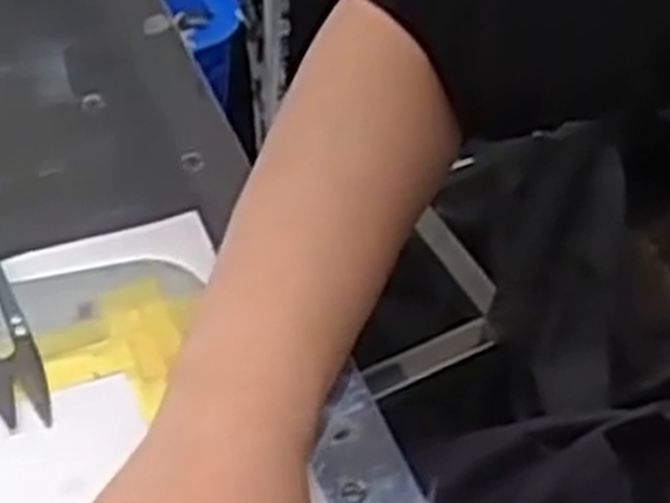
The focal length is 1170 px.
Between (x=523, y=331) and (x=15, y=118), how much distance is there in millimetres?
813

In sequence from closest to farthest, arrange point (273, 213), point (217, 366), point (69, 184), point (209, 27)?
point (217, 366), point (273, 213), point (69, 184), point (209, 27)

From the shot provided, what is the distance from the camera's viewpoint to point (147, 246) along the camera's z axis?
46.0 cm

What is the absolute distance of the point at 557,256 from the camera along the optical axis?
1251mm

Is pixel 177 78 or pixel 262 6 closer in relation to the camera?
pixel 177 78

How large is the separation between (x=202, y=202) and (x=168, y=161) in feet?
0.088

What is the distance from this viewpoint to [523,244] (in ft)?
4.005

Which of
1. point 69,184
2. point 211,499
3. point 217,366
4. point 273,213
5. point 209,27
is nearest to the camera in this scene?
point 211,499

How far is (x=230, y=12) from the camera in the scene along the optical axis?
0.653m

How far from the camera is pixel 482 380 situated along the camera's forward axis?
46.75 inches

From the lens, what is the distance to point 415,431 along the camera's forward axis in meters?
1.143

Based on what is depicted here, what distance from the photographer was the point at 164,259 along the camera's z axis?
45.6cm

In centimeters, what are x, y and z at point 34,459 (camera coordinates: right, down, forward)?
(-10.4, 7.2, 39.6)

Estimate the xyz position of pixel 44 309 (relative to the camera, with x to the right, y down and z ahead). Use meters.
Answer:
(-0.109, 0.022, 0.433)

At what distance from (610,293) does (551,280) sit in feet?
0.280

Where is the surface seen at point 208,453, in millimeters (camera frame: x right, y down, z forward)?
(-40, 64, 366)

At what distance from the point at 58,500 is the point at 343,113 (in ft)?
0.569

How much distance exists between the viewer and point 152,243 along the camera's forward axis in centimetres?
46.0

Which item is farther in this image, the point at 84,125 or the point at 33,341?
the point at 84,125

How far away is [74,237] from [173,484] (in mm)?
140

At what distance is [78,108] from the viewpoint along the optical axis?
503mm

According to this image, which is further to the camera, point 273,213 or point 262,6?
point 262,6

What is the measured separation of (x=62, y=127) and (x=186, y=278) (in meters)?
0.098
